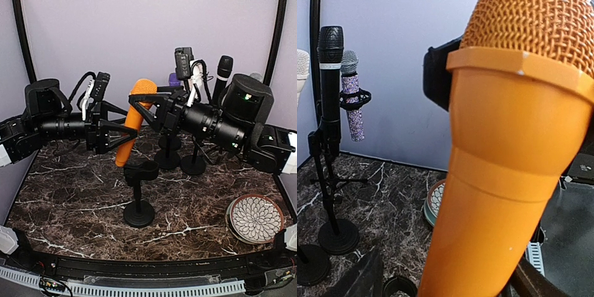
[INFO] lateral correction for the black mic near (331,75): left
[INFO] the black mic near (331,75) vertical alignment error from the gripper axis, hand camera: 6 cm up
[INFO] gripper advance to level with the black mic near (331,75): 27 cm
